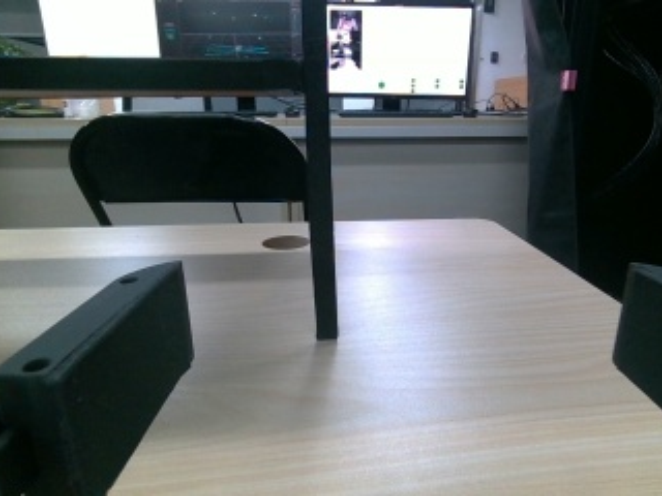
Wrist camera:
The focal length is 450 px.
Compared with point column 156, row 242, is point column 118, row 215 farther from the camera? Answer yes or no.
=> yes
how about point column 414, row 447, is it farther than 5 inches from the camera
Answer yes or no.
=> yes
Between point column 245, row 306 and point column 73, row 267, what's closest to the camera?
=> Point column 245, row 306, by the look of it.
